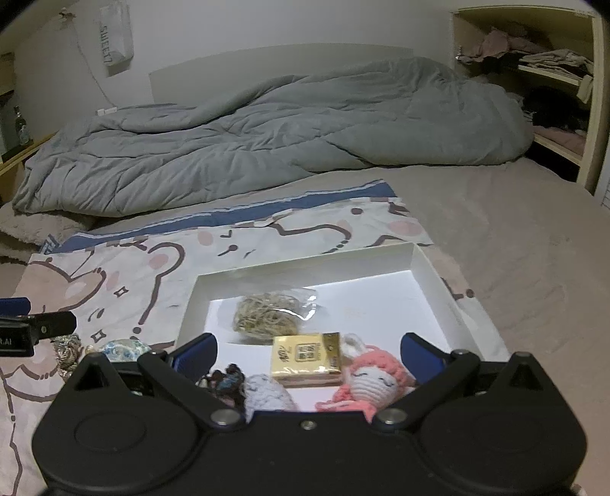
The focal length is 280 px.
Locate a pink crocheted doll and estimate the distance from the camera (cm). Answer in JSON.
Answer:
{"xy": [370, 382], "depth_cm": 23.4}

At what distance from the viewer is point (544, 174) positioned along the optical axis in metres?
0.668

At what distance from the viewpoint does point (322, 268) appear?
39.8 centimetres

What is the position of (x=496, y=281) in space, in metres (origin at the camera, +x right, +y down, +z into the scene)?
(0.304, 0.027, 0.396)

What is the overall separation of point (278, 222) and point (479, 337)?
40.1 cm

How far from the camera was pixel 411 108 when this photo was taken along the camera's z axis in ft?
2.639

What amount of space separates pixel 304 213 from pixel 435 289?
304 millimetres

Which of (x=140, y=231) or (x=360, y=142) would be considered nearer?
(x=140, y=231)

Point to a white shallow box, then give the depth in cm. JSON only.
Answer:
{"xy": [435, 279], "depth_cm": 33.4}

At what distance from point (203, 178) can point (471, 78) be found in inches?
51.73

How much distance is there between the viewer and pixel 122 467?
3.3cm

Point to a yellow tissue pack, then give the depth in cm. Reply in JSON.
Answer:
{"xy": [305, 359], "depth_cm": 28.4}

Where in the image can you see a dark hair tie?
(225, 378)

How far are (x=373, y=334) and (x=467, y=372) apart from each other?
0.870 ft

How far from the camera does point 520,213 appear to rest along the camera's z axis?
52.7 centimetres

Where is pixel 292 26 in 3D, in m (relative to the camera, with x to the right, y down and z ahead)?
(-0.078, -0.983, 0.867)

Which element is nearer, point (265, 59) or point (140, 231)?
point (140, 231)

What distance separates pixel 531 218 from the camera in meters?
0.509

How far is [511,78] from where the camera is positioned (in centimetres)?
79.8

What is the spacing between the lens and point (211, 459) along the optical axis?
0.042m
